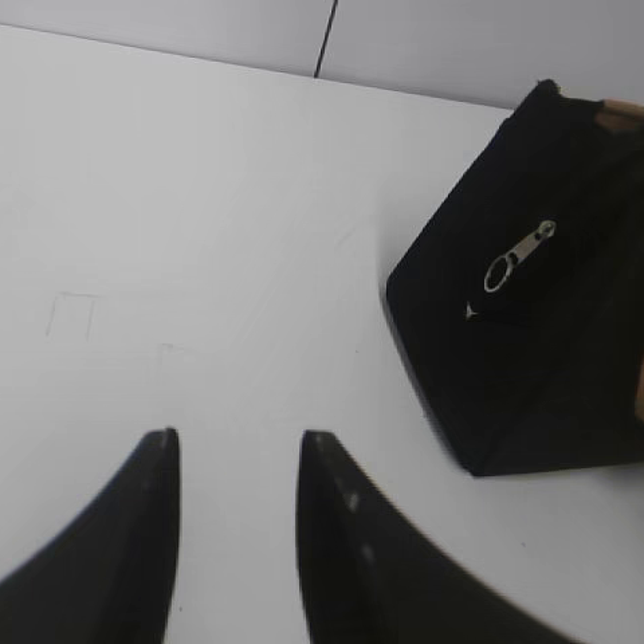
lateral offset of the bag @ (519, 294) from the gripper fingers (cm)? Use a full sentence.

Measured left/right from the fingertips, the bag @ (519, 294) sits 15.3 centimetres to the right.

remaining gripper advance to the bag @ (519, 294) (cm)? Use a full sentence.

The bag @ (519, 294) lies ahead of the gripper tips, along the gripper axis, by 23.6 centimetres.

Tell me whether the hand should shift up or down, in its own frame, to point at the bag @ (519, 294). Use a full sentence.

In the end effector's frame, the vertical direction toward the bag @ (519, 294) is down.

